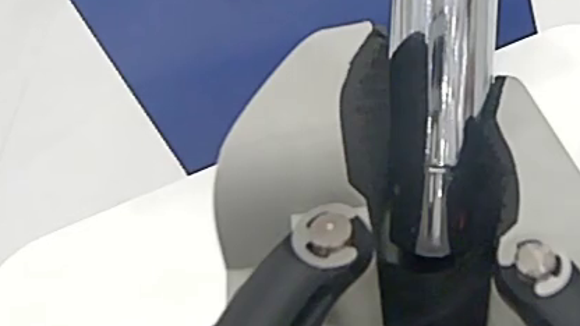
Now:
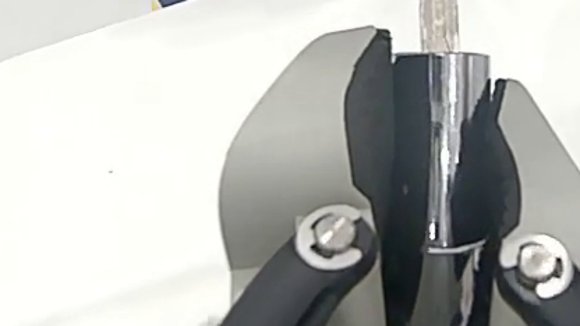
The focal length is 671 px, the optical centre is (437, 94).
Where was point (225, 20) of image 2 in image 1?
hidden
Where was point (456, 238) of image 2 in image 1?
moved
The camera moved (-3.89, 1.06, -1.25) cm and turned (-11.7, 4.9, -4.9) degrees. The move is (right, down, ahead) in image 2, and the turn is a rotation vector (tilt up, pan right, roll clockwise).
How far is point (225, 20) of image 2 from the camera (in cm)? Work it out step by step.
Match in image 1: hidden, so can't triangulate
Depth ≈ 58.2 cm
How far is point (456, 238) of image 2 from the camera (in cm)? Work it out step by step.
Match in image 1: it moved, so can't triangulate
Depth ≈ 11.0 cm
